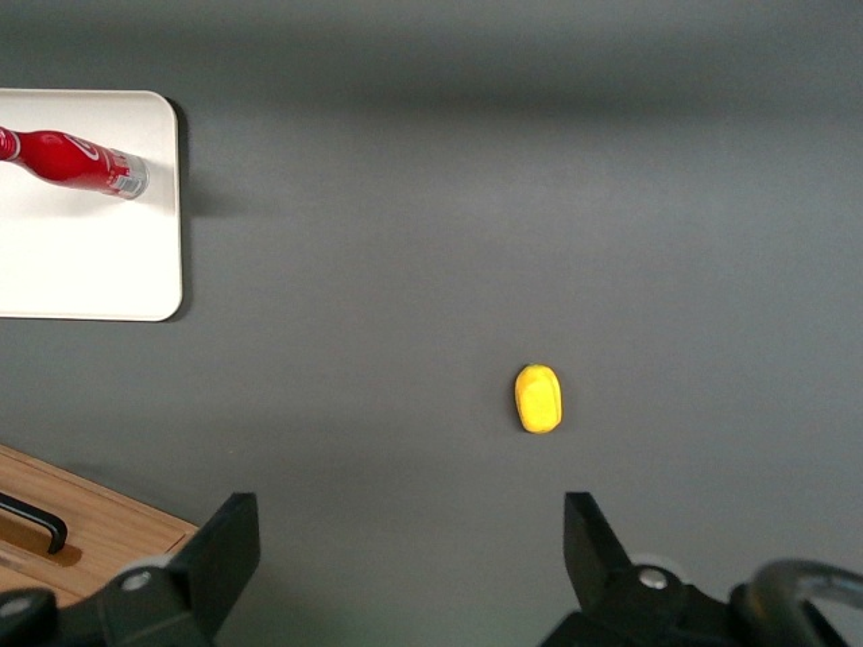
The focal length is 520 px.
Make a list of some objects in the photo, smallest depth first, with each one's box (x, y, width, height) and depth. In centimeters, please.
red bottle: [0, 127, 148, 72]; 47.4 cm
yellow computer mouse: [515, 364, 47, 70]; 58.3 cm
wooden drawer box: [0, 445, 197, 160]; 58.5 cm
white tray: [0, 89, 182, 232]; 62.2 cm

